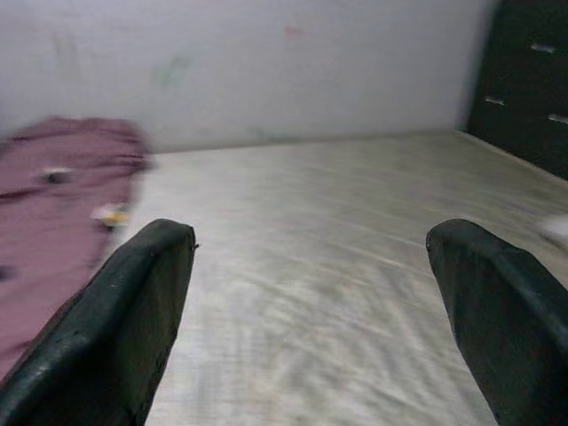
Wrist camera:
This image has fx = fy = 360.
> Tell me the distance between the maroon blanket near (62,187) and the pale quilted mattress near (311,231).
Around 0.663 m
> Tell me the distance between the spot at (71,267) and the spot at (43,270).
Around 0.051 m
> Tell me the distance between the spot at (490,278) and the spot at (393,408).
Around 0.471 m
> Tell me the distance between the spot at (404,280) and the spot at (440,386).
Around 0.214 m
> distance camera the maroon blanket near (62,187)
Around 0.943 m
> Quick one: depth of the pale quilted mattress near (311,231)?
Around 0.827 m
